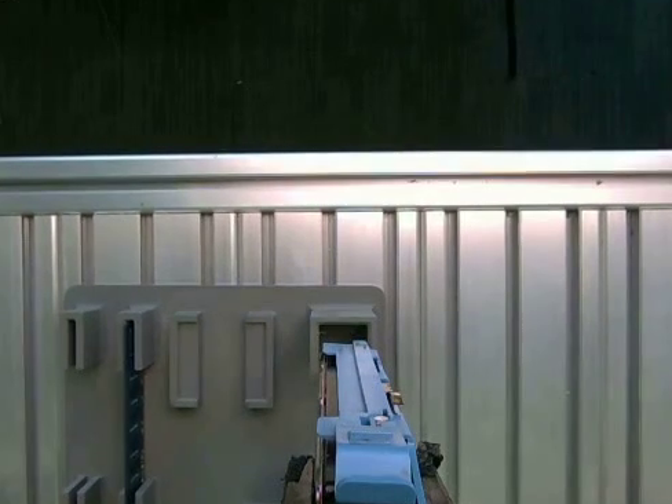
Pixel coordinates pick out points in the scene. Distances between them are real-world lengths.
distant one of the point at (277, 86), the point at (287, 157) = The point at (277, 86)
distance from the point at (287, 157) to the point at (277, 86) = 33.6 inches
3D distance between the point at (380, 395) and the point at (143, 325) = 7.7 inches
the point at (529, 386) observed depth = 14.1 inches
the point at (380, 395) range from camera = 7.2 inches
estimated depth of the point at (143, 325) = 12.9 inches
